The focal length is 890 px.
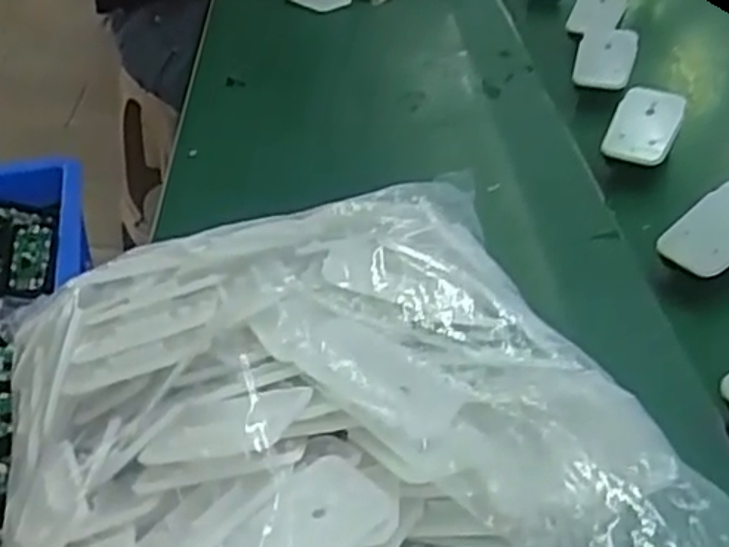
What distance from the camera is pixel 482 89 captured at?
656 millimetres

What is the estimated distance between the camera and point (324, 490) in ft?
1.09

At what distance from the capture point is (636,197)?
570mm

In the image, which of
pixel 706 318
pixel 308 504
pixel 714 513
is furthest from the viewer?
pixel 706 318

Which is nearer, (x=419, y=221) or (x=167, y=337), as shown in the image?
(x=167, y=337)

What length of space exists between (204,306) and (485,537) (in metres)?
0.16

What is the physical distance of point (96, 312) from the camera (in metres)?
0.42

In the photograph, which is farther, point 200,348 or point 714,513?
point 200,348

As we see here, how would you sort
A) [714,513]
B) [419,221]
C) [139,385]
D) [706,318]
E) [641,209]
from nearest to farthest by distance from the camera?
1. [714,513]
2. [139,385]
3. [419,221]
4. [706,318]
5. [641,209]

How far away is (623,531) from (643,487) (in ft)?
0.06

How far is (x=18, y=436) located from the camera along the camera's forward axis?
0.40 meters

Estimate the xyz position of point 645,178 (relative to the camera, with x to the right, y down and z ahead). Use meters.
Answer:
(0.182, -0.062, 0.577)

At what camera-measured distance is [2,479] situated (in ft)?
1.99

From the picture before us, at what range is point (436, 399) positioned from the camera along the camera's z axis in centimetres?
35.4

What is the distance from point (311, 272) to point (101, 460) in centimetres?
12.1

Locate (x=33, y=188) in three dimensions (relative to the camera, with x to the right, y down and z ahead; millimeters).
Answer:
(-325, -84, 866)

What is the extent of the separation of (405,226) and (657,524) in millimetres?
204

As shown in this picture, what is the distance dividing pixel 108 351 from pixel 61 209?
0.54 metres

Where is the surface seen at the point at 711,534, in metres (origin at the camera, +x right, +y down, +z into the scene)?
(0.104, 0.078, 0.267)

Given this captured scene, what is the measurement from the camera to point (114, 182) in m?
1.57

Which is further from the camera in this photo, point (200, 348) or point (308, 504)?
point (200, 348)

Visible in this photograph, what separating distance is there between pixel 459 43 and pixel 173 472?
0.52 metres

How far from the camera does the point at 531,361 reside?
0.37 metres
